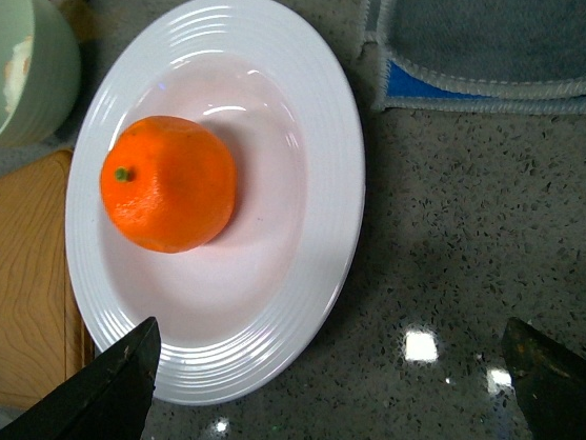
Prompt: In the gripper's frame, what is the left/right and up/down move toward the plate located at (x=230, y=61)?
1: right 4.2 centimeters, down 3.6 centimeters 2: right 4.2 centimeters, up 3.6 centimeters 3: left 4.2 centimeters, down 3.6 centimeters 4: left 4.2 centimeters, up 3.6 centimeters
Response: 4: left 4.2 centimeters, up 3.6 centimeters

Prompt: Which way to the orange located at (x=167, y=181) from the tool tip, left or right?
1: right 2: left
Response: 2: left

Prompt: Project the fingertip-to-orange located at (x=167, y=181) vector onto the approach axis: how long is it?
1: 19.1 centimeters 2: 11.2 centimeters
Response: 2: 11.2 centimeters

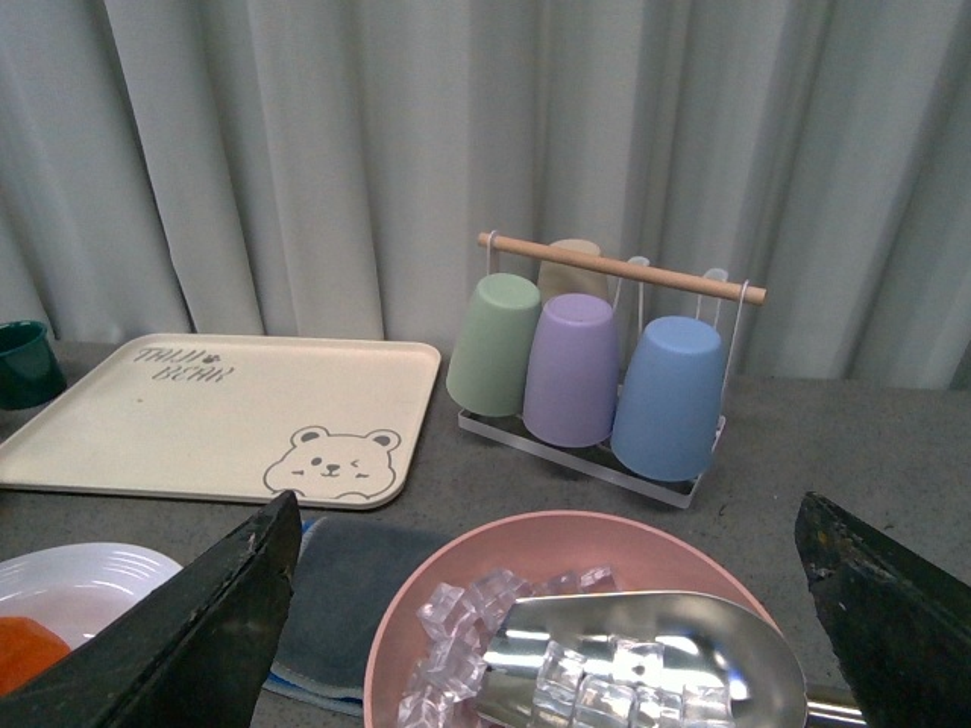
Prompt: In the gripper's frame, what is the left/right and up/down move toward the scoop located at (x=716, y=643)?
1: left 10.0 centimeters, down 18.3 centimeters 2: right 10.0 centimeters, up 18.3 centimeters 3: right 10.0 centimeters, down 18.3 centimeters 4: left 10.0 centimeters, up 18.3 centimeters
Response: 3: right 10.0 centimeters, down 18.3 centimeters

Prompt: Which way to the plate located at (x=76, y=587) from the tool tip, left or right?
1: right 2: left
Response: 2: left

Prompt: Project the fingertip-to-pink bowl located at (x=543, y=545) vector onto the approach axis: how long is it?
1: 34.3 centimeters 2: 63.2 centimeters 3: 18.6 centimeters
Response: 3: 18.6 centimeters

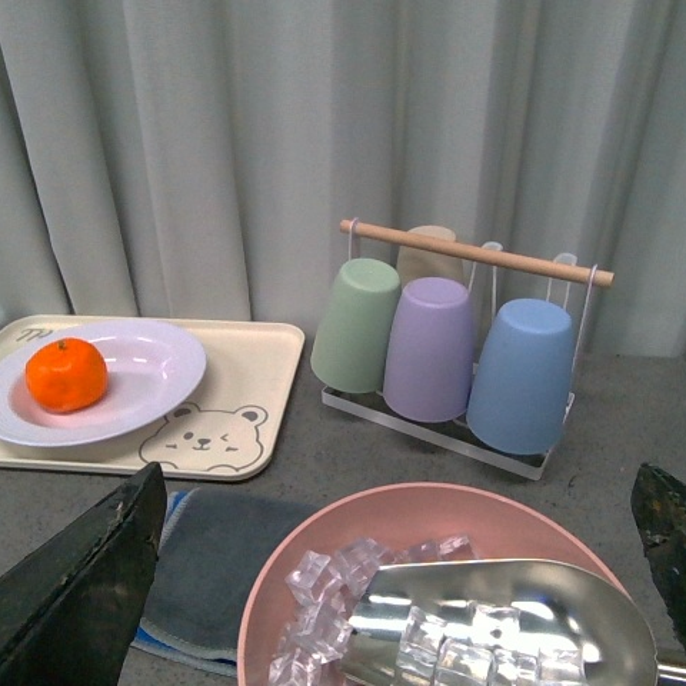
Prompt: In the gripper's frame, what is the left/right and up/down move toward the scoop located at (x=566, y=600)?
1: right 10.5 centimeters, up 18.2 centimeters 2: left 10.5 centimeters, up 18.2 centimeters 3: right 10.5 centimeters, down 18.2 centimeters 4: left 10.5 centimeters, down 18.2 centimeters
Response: 3: right 10.5 centimeters, down 18.2 centimeters

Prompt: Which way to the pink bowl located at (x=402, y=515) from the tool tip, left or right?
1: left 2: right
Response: 2: right

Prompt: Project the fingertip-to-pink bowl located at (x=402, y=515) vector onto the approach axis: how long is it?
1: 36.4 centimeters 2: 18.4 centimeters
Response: 2: 18.4 centimeters

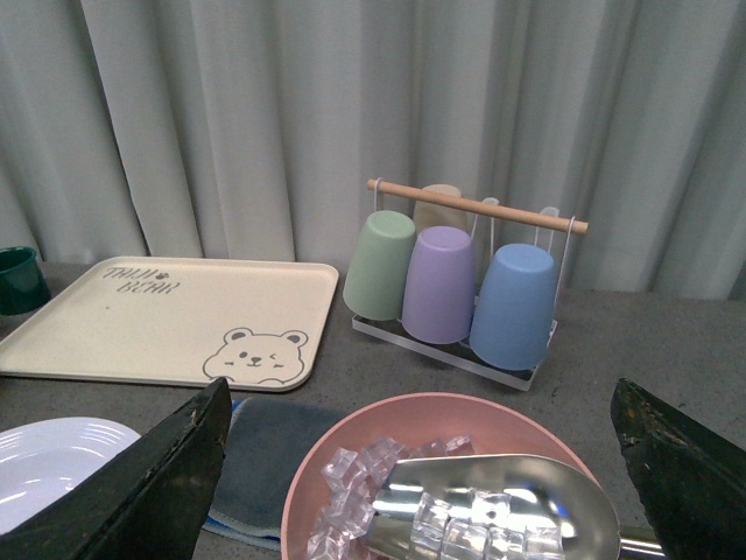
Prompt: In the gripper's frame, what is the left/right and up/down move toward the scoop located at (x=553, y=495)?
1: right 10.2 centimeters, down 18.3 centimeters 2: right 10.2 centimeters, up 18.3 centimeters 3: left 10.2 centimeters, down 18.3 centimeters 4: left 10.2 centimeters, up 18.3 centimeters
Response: 1: right 10.2 centimeters, down 18.3 centimeters

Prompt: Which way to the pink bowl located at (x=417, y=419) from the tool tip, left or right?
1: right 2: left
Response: 1: right

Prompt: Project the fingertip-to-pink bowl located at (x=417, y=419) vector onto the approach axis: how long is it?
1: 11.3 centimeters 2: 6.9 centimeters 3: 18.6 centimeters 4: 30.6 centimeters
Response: 3: 18.6 centimeters

